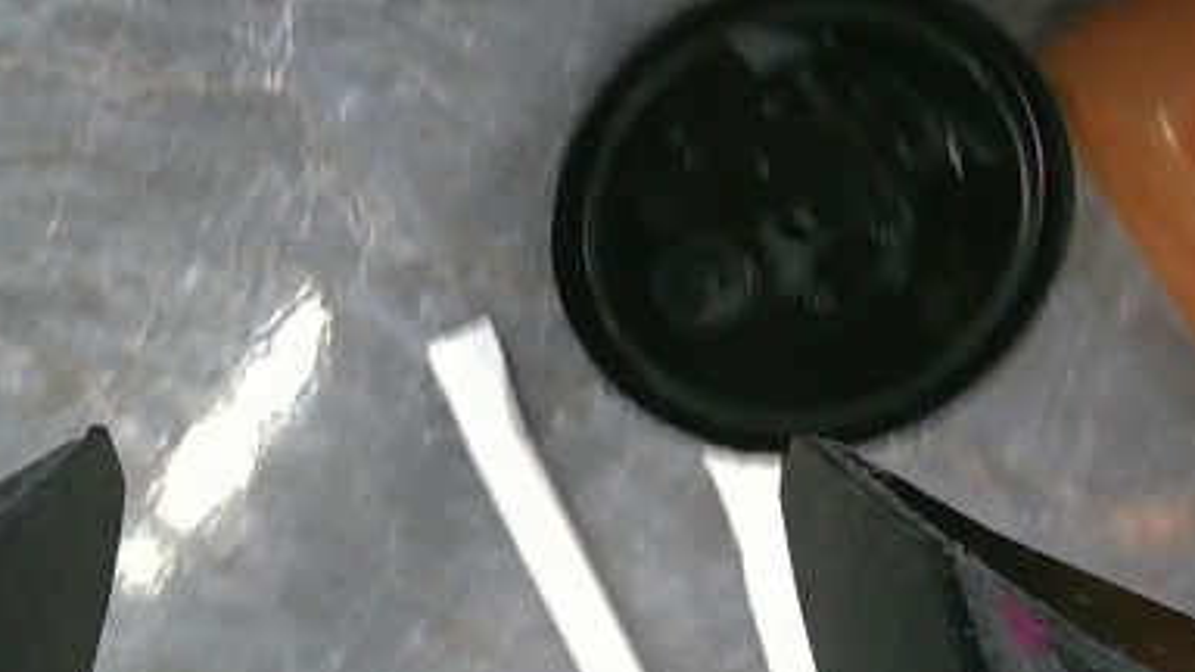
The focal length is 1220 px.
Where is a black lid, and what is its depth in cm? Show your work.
Position in the image: (813, 210)
Edges: (555, 211), (1068, 211)
Apparent size = 1068 − 555 = 513 px
Actual size ≈ 8.9 cm
Depth = focal length × actual size / apparent size = 1220 × 8.9 / 513 = 21.2 cm
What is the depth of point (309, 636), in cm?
26.5
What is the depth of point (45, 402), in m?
0.244
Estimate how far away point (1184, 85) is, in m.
0.185
